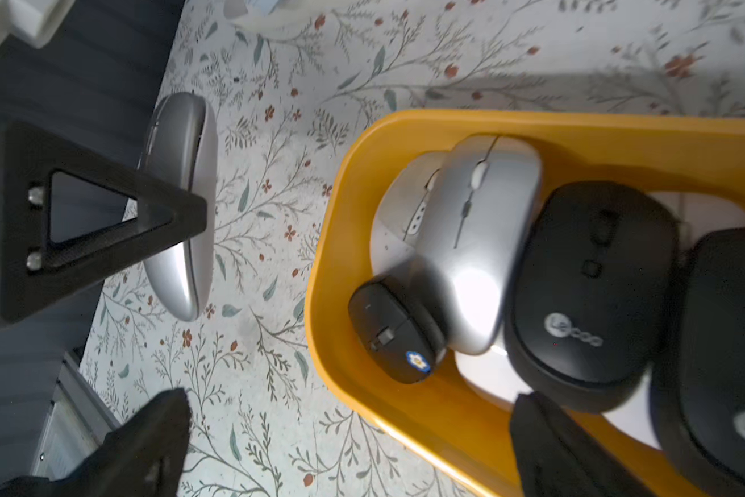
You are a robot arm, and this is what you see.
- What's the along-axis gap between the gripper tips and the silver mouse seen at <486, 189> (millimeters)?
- 118 mm
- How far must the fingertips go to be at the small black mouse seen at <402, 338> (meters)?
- 0.103 m
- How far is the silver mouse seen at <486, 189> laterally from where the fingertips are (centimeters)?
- 6.7 cm right
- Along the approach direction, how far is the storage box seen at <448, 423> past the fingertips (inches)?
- 2.8 in
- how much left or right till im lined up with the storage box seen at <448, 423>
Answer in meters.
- 0.050 m right
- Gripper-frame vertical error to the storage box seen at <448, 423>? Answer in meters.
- 0.109 m down
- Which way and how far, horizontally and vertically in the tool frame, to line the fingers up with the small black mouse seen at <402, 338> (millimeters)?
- 23 mm right, 60 mm down
